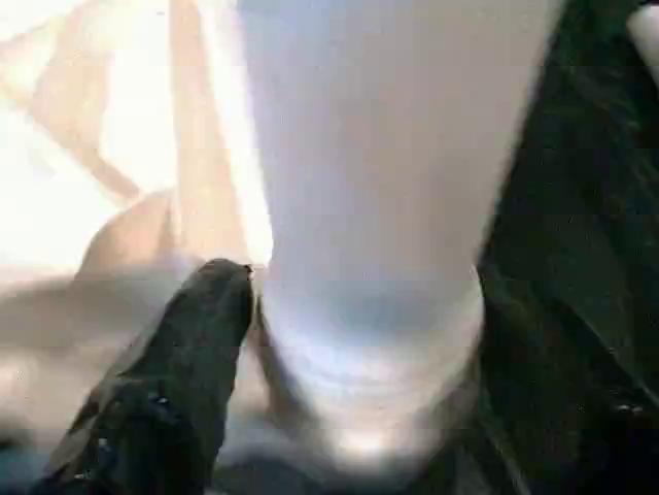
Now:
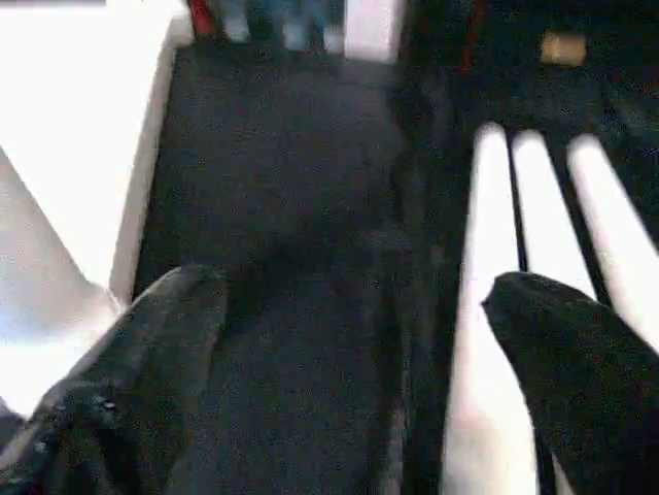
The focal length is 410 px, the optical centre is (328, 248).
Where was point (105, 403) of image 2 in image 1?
on the gripper
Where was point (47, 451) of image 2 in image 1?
on the gripper
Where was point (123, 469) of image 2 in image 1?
on the gripper
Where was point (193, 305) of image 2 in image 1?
on the gripper
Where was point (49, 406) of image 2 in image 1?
on the gripper
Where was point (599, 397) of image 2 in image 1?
on the gripper
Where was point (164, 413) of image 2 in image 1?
on the gripper
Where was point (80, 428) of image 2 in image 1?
on the gripper
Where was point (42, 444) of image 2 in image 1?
on the gripper
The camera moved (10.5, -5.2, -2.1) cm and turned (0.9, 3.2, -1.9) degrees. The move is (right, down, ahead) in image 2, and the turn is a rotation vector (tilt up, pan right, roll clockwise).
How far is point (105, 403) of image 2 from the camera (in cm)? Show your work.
Same point in image 1: it moves with the camera, so can't triangulate
Estimated depth ≈ 5.2 cm
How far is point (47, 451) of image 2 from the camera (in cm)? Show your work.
Same point in image 1: it moves with the camera, so can't triangulate
Estimated depth ≈ 4.6 cm
